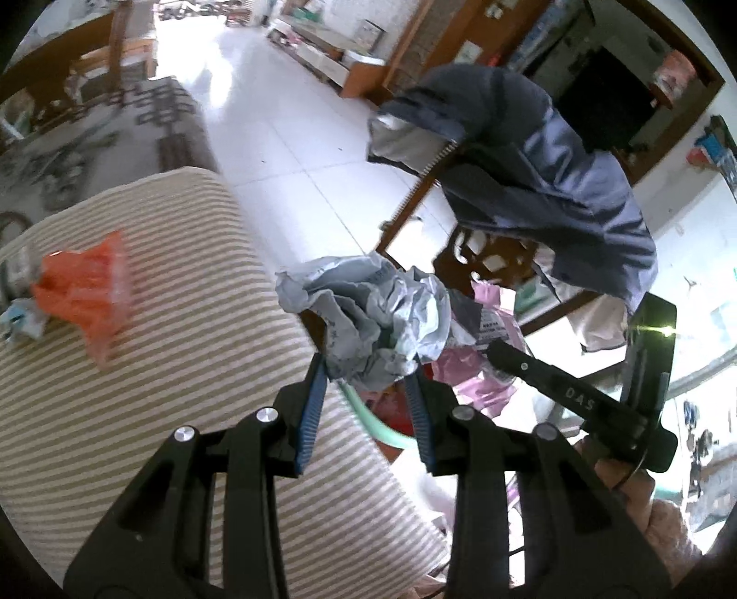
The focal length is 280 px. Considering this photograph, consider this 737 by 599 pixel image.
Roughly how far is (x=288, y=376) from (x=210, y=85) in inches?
96.67

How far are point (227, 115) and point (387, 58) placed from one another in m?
1.44

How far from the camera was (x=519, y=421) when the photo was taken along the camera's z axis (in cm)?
116.8

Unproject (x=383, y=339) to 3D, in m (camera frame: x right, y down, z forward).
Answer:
(0.006, 0.019, 0.103)

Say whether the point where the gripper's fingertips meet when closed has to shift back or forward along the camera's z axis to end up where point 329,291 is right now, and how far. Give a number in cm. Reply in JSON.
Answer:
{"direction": "back", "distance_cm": 3.3}

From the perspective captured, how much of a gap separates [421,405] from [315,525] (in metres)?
0.18

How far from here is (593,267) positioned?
31.4cm

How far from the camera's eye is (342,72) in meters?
1.86

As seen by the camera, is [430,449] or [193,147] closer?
[430,449]

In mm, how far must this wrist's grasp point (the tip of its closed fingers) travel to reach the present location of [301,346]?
124

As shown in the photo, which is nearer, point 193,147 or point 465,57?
point 193,147

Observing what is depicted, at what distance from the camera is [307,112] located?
5.633 feet

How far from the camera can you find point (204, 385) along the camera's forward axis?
7.40 inches

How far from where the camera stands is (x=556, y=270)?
0.34 metres

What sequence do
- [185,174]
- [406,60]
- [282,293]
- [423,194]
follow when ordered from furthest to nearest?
[406,60] → [423,194] → [185,174] → [282,293]

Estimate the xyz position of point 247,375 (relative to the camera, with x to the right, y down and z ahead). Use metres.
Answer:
(-0.096, 0.069, 0.206)

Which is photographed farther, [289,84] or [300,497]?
[289,84]

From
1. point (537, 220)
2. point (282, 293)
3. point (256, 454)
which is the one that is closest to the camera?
point (256, 454)

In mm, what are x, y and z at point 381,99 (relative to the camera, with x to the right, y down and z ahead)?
(125, -1643, 2067)

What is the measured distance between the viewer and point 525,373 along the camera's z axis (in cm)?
17.5

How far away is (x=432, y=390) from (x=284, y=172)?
147.9 cm

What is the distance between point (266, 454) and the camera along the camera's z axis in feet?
0.20

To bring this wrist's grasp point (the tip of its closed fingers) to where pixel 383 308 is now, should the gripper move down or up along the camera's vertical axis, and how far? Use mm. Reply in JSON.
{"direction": "up", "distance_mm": 28}

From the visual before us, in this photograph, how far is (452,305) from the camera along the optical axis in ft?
0.82

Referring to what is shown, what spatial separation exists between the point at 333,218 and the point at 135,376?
48.13 inches

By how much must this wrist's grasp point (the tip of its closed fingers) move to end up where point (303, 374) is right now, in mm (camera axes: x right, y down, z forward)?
(-53, 37, 94)

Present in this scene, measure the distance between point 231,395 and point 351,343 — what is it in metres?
0.15
